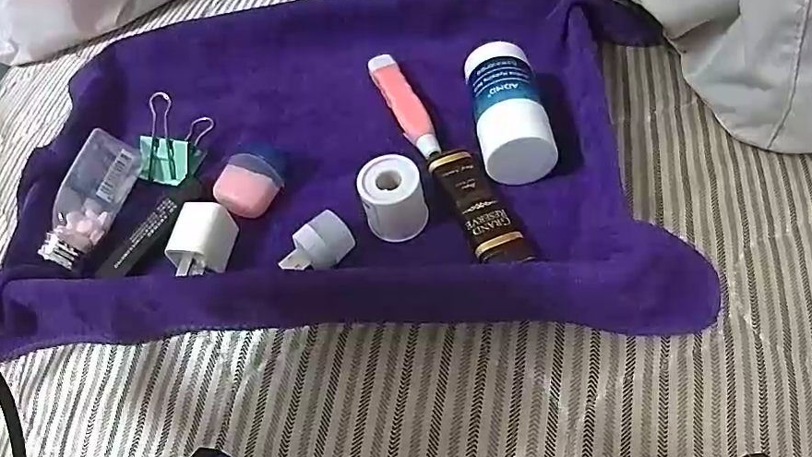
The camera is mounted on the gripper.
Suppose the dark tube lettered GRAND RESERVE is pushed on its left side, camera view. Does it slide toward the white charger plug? no
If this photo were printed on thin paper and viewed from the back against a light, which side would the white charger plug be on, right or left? right
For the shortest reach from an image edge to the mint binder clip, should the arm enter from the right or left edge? left
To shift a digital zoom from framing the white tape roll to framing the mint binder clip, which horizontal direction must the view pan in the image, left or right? left
